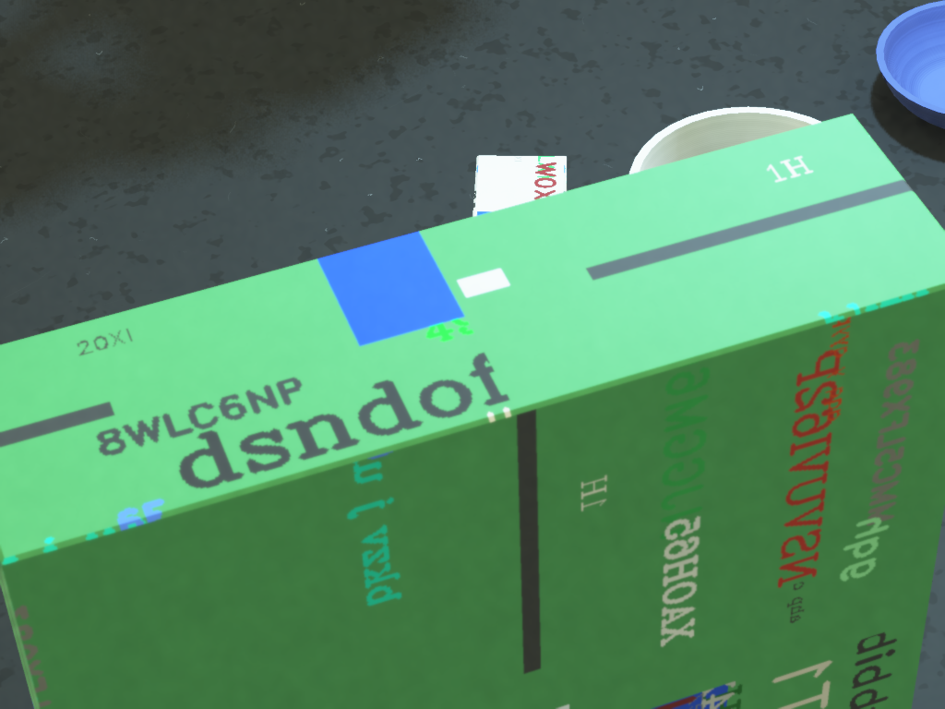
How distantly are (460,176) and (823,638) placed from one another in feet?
1.440

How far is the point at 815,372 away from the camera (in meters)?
0.468

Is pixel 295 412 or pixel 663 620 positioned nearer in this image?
pixel 295 412

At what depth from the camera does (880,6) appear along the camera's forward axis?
101.3 cm

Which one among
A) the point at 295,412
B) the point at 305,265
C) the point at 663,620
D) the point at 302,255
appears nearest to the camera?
the point at 295,412

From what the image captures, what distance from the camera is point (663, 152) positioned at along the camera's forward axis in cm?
81.0

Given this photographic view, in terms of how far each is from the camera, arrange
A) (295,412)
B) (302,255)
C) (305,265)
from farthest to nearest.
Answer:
(302,255), (305,265), (295,412)

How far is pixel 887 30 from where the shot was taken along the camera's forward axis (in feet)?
3.159

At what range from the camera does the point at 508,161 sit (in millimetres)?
827

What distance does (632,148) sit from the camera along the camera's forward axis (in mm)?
951

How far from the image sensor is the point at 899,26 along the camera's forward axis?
96.7 centimetres

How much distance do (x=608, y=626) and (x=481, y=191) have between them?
0.336 m

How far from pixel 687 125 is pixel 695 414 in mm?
362

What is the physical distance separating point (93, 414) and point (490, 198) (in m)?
0.380

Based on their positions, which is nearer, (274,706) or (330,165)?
(274,706)

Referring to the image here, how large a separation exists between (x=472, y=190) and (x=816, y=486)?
45.7cm

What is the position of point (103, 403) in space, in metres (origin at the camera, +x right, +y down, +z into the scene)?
(-0.070, 0.009, 0.449)

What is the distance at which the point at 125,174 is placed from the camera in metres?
0.949

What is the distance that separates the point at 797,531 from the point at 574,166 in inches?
18.00

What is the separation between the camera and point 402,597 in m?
0.469

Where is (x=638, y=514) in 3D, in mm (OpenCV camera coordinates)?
(34, 33, 479)

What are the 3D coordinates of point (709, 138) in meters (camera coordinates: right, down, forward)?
(0.082, -0.075, 0.820)
